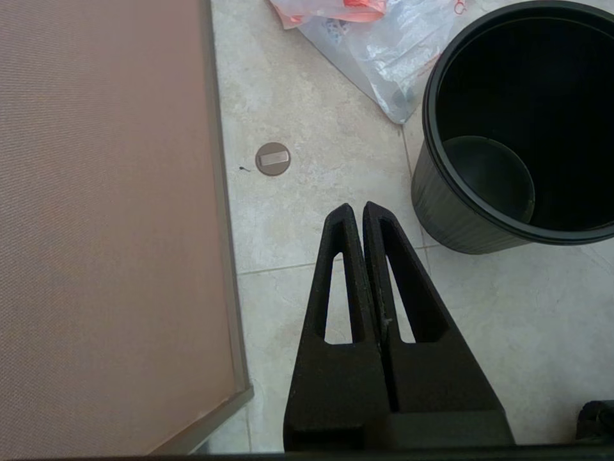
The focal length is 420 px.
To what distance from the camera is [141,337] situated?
0.36 meters

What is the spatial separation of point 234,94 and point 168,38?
0.21m

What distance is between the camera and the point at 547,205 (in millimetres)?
614

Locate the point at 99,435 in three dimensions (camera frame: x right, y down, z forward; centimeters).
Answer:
(-14.6, 14.4, 29.4)

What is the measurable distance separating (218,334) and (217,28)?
567 millimetres

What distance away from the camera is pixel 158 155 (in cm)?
44.3

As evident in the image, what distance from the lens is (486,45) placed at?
1.453 ft

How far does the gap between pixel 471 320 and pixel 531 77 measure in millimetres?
348

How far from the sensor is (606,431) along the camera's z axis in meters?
0.49

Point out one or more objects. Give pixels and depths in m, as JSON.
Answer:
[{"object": "full trash bag", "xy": [376, 38], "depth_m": 0.676}]

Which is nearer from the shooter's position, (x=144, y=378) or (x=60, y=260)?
(x=60, y=260)

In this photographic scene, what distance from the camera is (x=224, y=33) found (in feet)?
2.56

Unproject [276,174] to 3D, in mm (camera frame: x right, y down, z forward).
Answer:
(-51, -94, 706)

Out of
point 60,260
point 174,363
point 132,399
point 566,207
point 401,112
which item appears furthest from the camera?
point 401,112

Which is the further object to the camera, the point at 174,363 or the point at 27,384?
the point at 174,363

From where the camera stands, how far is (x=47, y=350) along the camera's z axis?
25.9 cm

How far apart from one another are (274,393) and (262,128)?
1.429 feet

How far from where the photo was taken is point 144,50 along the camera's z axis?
0.45 meters
